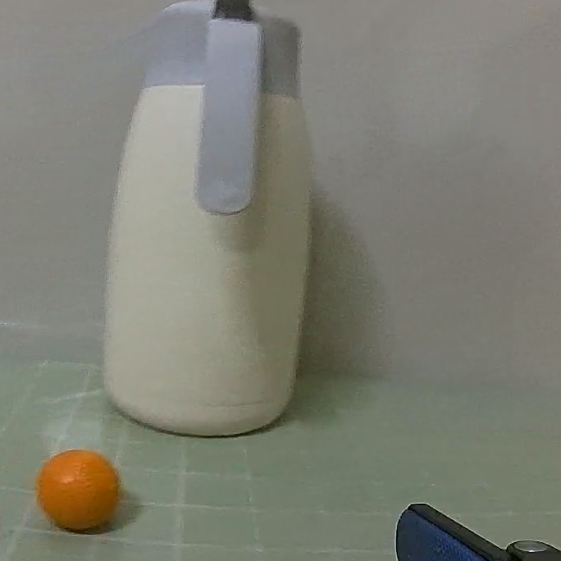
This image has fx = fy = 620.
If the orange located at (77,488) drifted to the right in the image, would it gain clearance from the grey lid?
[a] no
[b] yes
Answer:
a
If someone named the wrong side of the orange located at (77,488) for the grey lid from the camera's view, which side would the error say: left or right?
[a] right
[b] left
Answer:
b
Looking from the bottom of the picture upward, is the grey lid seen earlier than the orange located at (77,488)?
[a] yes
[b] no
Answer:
b
